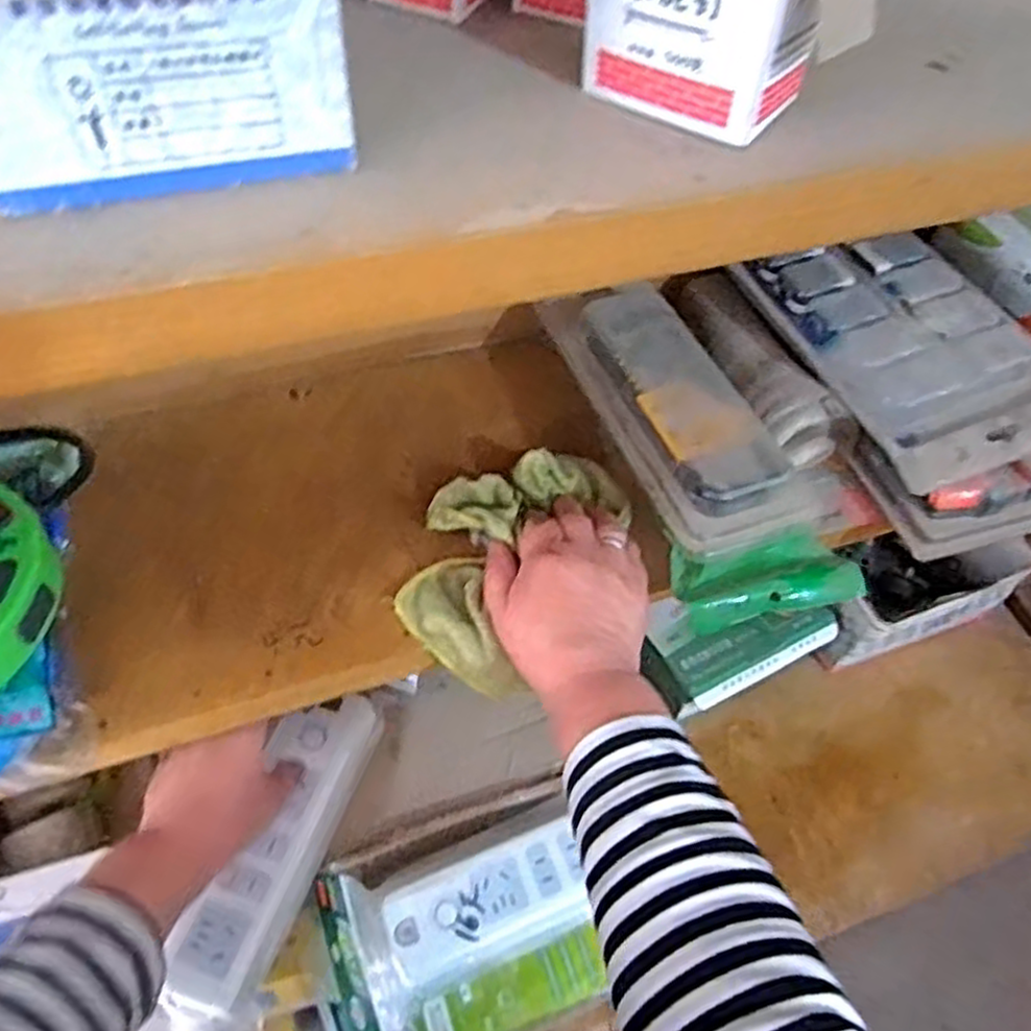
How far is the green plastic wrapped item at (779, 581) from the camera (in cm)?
46.3
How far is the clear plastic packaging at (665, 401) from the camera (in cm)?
49.7
